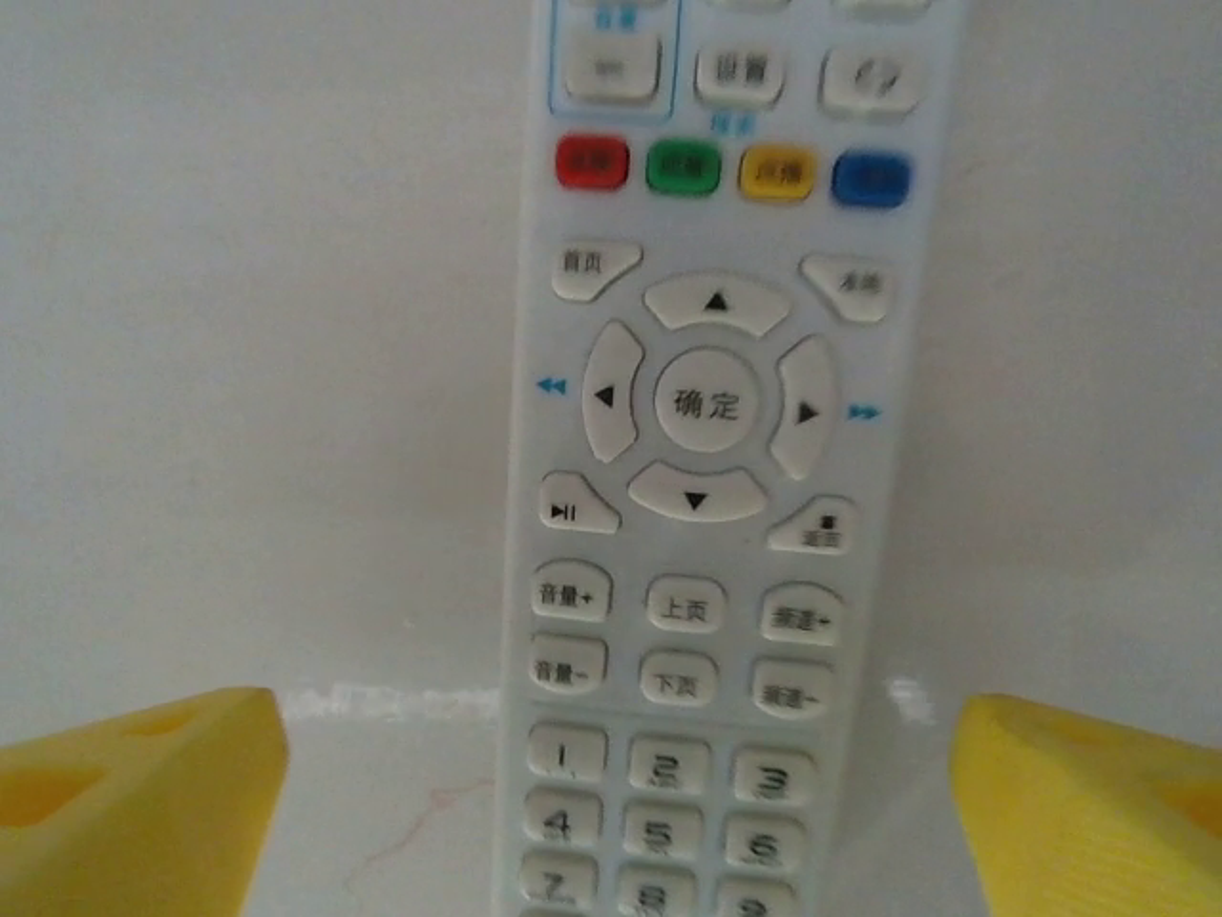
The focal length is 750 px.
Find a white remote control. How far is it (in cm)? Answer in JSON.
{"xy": [732, 153], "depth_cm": 8.4}
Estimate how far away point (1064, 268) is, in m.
0.100
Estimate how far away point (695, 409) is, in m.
0.090
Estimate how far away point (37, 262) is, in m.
0.112
